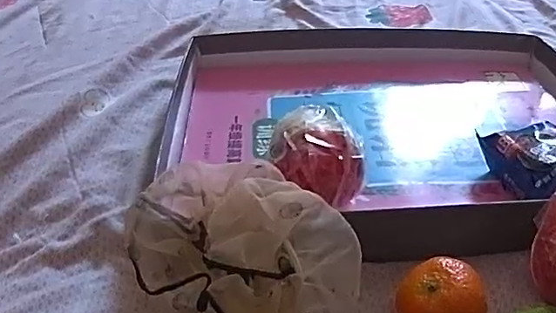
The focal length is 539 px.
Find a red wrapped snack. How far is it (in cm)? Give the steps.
Position in the image: (320, 158)
Opposite edges: (284, 116), (357, 193)
Apparent span = √((357 − 284)² + (193 − 116)²) = 106 px
True span ≈ 5.6 cm
Depth = focal length × true span ÷ apparent span = 539 × 5.6 ÷ 106 = 28.5 cm
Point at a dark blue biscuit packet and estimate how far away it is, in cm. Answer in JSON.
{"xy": [542, 158], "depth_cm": 29.7}
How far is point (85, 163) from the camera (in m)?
0.325
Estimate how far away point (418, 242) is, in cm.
27.3
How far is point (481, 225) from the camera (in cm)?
27.0
